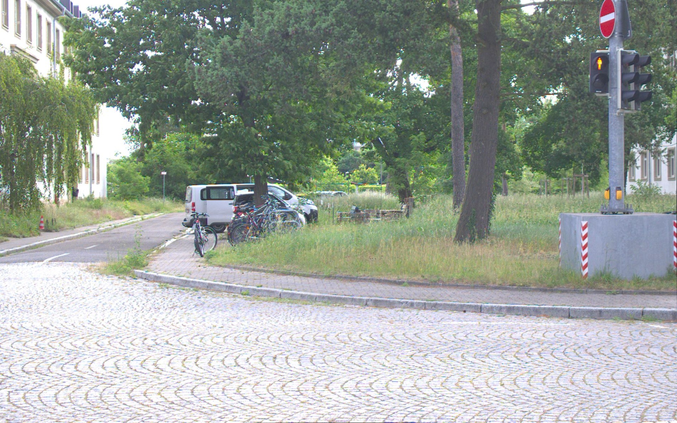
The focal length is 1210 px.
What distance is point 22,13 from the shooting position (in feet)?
190

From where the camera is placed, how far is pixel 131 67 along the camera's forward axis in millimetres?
36729

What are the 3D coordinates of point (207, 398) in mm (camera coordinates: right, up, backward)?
(-945, -1394, -8854)

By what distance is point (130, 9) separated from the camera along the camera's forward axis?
37764 millimetres

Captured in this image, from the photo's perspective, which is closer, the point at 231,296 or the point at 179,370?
the point at 179,370

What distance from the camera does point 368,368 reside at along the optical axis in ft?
33.4

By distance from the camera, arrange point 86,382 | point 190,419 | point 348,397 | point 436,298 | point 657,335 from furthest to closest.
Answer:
point 436,298 → point 657,335 → point 86,382 → point 348,397 → point 190,419

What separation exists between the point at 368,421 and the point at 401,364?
7.93 feet

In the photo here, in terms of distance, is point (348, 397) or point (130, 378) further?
point (130, 378)

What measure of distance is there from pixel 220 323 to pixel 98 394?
4889 millimetres

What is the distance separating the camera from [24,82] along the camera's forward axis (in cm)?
4691

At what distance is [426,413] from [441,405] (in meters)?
0.31

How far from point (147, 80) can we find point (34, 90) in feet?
38.5

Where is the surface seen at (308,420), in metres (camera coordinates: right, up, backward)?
(-0.19, -1.43, -8.13)

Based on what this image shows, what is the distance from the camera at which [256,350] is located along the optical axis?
11.3 metres

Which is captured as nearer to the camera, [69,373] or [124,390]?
[124,390]

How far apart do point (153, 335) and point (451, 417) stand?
17.1ft

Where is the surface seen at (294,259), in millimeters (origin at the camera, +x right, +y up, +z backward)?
(-769, -959, -22282)

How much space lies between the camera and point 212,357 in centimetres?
1079

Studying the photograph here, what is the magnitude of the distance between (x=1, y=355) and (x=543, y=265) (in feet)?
34.9

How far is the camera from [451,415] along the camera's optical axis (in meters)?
8.23

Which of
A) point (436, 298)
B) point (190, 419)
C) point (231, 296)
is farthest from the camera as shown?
point (231, 296)

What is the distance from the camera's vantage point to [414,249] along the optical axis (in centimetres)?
2294
